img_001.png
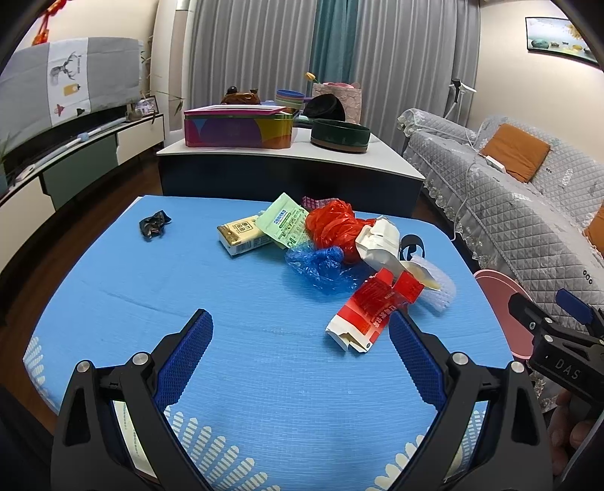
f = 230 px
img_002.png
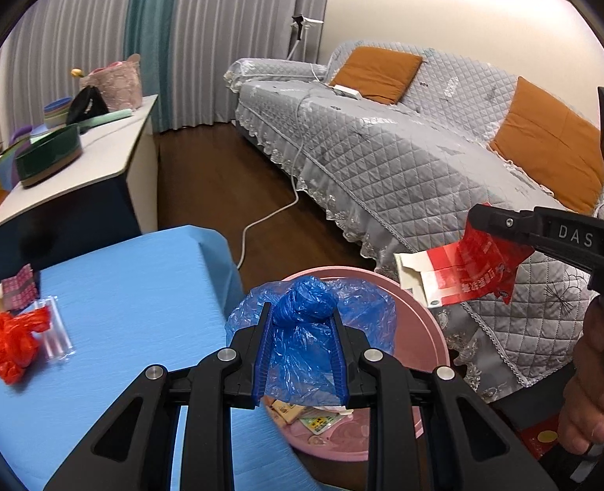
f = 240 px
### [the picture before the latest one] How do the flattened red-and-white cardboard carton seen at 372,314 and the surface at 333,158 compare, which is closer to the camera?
the flattened red-and-white cardboard carton seen at 372,314

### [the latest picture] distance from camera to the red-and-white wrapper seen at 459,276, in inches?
roughly 6.6 inches

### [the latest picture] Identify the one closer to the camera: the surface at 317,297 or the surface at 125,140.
the surface at 317,297

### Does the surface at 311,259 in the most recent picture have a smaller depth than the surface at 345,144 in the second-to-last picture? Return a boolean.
false

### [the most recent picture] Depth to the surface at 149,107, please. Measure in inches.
roughly 22.8 inches

